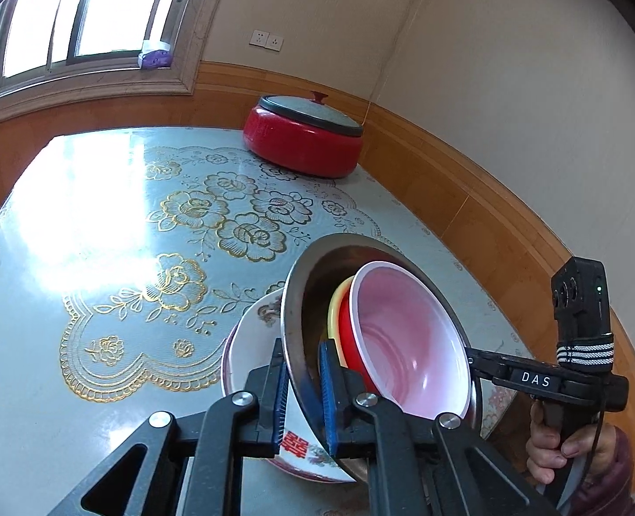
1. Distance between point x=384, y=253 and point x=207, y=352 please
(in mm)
It comes to 190 millimetres.
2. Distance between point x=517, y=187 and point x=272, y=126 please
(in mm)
It comes to 1086 millimetres.
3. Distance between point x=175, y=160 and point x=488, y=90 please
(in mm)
It comes to 1401 millimetres.
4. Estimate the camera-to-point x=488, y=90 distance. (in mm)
It's roughly 951 millimetres from the lens.
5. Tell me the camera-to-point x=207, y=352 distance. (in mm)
239 millimetres.
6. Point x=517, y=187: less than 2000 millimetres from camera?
Yep.
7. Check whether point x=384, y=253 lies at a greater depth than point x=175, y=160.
Nope.
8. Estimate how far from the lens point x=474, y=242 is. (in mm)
It's roughly 1174 millimetres from the lens.
